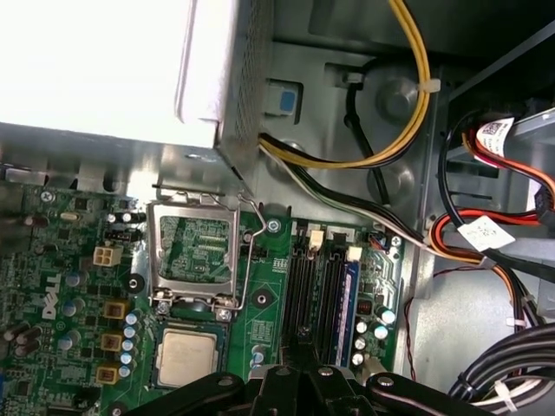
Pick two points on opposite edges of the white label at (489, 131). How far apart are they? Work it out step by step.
Real span ~ 1.2 cm
Opposite edges: (479, 129), (505, 136)
Apparent span = sqrt((505 - 479)**2 + (136 - 129)**2) = 27 px
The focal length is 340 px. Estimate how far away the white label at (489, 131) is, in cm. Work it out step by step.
Distance = focal length * real span / apparent span = 340 * 1.2 / 27 = 15.1 cm
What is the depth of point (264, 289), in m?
0.203
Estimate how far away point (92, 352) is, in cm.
20.0
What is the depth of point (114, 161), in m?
0.105
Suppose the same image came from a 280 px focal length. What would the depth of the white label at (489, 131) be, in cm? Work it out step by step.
Distance = focal length * real span / apparent span = 280 * 1.2 / 27 = 12.4 cm
